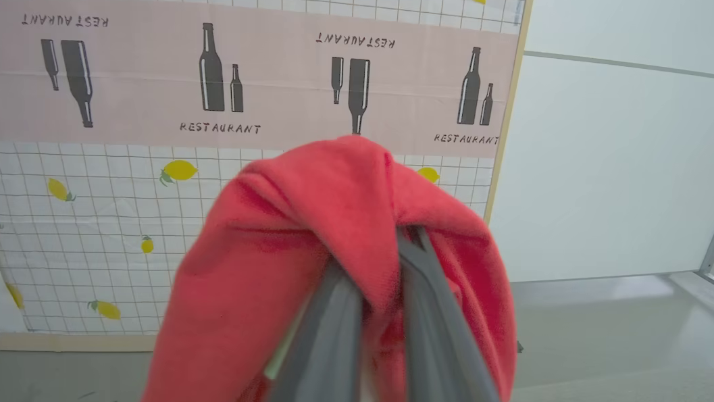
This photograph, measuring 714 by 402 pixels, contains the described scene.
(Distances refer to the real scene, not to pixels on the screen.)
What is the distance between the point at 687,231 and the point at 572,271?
53.8cm

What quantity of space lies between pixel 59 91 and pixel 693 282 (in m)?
2.364

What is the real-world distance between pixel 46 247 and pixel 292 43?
31.06 inches

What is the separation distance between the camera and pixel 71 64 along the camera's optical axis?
0.657 meters

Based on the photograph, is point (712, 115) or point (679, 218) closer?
point (712, 115)

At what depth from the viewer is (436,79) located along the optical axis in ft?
2.488

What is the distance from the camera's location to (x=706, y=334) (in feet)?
3.727

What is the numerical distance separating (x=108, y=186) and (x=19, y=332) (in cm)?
56.1

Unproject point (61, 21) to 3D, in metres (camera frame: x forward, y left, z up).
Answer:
(0.621, 0.588, 0.356)

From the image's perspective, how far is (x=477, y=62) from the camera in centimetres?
75.3

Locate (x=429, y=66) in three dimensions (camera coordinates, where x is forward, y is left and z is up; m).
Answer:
(0.744, -0.168, 0.316)

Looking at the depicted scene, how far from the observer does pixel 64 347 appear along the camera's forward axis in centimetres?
95.4

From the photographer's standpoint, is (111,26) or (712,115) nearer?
(111,26)

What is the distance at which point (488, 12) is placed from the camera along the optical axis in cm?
71.1

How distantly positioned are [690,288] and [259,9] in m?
1.990

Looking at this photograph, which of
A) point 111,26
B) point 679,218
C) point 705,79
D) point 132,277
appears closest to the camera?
point 111,26

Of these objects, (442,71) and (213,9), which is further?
(442,71)

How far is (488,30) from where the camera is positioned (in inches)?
28.61

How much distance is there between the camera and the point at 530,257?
4.040ft

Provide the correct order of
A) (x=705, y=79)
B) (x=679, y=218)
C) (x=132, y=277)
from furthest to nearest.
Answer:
(x=679, y=218)
(x=705, y=79)
(x=132, y=277)

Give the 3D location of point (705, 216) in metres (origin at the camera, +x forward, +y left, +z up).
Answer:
(1.261, -1.438, -0.070)

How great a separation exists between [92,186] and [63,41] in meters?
0.318

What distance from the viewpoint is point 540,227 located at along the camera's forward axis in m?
1.180
